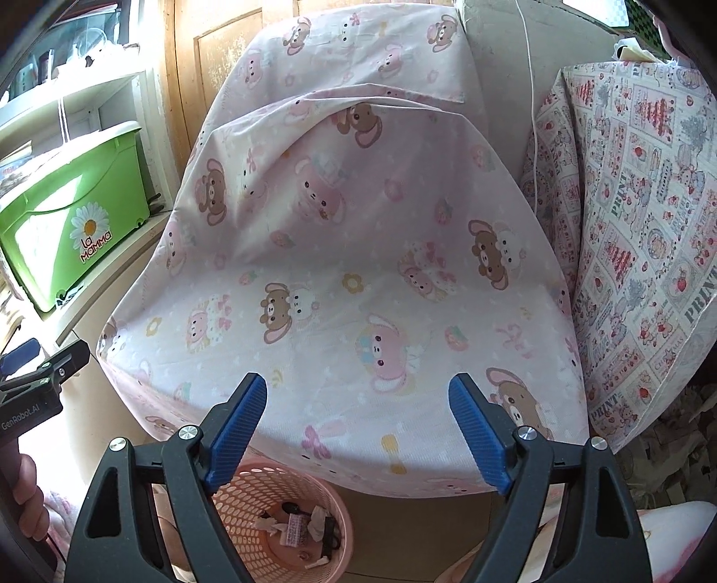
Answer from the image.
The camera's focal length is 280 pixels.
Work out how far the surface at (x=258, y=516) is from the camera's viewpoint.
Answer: 40.5 centimetres.
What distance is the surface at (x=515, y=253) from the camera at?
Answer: 29.9 centimetres.
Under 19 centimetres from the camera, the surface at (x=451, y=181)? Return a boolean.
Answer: False
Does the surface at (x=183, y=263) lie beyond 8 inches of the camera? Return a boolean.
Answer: True
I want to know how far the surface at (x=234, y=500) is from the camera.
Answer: 35.2 centimetres.
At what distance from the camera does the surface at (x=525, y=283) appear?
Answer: 30.2 centimetres.
